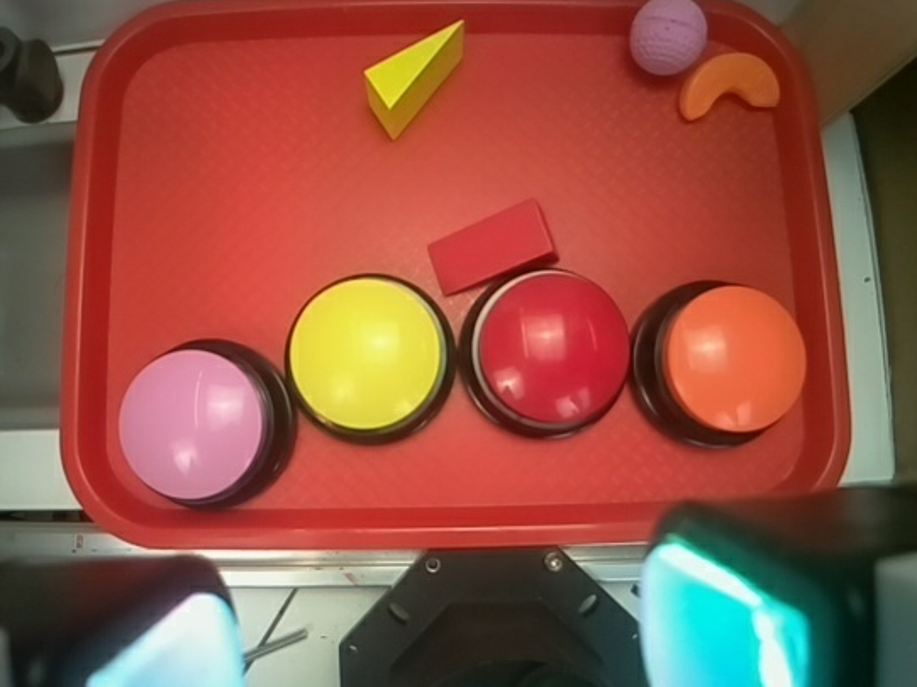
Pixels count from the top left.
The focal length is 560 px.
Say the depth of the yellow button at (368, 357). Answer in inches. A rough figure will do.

about 10 in

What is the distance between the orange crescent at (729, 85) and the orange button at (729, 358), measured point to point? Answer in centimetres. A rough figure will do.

about 16 cm

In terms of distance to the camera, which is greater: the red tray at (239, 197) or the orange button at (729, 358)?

the red tray

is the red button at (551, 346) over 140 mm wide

no

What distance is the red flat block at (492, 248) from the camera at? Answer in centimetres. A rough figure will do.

about 29 cm

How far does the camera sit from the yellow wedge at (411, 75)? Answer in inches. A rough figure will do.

about 11 in

